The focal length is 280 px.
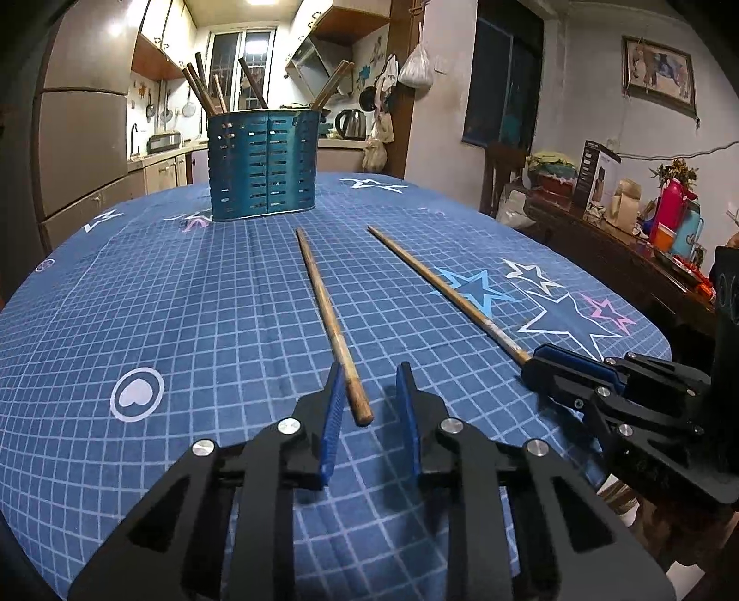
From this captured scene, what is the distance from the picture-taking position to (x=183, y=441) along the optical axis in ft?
0.30

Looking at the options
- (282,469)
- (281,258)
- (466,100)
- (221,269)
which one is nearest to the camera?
(282,469)

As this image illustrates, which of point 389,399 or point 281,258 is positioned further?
point 281,258

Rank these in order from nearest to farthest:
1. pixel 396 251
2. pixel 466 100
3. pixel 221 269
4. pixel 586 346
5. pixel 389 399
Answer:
pixel 389 399, pixel 586 346, pixel 221 269, pixel 396 251, pixel 466 100

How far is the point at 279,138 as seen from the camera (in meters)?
0.29

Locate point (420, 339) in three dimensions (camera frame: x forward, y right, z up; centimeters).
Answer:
(16.4, 2.9, -1.9)

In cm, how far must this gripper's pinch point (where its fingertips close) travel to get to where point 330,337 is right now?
3.9

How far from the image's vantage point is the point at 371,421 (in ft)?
0.37

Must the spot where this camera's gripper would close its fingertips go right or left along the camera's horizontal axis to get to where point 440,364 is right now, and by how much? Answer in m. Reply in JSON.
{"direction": "right", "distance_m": 0.037}

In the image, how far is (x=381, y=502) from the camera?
85 millimetres

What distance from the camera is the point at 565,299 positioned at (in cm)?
22.6

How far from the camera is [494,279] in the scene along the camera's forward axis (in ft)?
0.79

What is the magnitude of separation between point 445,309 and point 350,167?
154.4cm

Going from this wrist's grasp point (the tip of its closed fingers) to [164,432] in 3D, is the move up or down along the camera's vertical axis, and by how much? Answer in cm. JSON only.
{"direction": "down", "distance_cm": 2.1}

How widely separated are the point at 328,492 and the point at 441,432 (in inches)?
1.91

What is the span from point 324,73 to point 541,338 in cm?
241.4

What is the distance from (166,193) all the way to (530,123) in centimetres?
232.0

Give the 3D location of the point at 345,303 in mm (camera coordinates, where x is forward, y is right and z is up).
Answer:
(188, -17, 2)

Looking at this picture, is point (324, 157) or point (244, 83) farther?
point (244, 83)

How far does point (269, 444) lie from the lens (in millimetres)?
69

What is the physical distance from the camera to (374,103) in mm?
1197

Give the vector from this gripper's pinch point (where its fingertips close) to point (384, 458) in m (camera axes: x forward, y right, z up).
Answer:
(-0.030, 0.005, -0.025)

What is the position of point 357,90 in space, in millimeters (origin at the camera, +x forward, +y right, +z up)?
(1624, -97, 1558)

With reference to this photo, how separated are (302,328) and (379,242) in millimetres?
153

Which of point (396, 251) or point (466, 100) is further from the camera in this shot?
point (466, 100)

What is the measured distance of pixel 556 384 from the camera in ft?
0.38

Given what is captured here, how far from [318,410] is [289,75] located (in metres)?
3.52
